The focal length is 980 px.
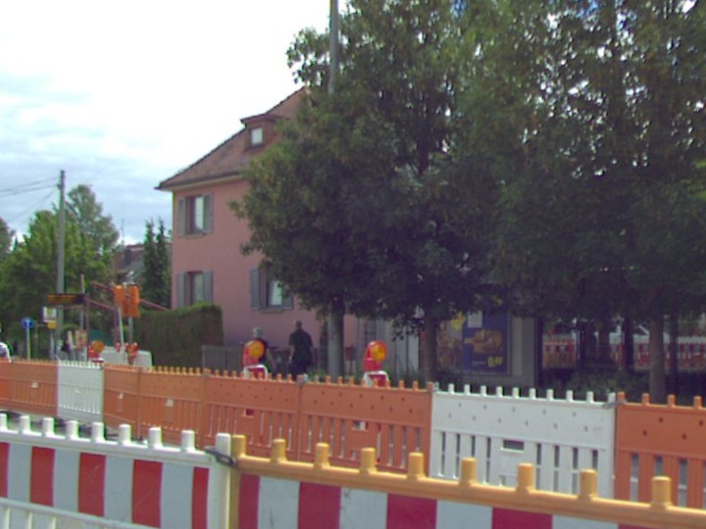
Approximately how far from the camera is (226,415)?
38.1 feet

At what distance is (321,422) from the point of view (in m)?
10.0

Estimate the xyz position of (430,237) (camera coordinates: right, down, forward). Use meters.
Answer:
(1.64, -0.55, 20.32)

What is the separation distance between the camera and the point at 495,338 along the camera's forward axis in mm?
26428

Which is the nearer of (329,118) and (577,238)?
(577,238)

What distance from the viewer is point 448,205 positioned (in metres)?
20.4

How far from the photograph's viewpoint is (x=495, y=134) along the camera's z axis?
16.5 meters

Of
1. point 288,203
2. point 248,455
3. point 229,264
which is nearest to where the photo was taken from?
point 248,455

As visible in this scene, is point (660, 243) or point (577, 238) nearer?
point (660, 243)

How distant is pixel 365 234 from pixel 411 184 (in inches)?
54.5

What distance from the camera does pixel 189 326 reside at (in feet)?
105

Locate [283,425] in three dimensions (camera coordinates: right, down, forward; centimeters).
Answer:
(-73, 169, 1059)

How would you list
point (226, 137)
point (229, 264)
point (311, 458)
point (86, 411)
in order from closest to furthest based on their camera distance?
point (311, 458), point (86, 411), point (229, 264), point (226, 137)

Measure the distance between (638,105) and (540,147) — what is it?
220cm

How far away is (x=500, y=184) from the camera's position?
692 inches

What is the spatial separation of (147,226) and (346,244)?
51507mm

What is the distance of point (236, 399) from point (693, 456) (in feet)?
20.7

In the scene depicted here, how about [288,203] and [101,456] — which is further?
[288,203]

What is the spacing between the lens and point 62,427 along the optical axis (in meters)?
16.3

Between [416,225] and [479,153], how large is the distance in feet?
7.07

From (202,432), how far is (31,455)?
2.01 metres

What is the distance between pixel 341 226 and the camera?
21.7 m

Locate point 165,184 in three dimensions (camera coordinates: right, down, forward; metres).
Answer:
(-7.29, -3.02, 39.52)
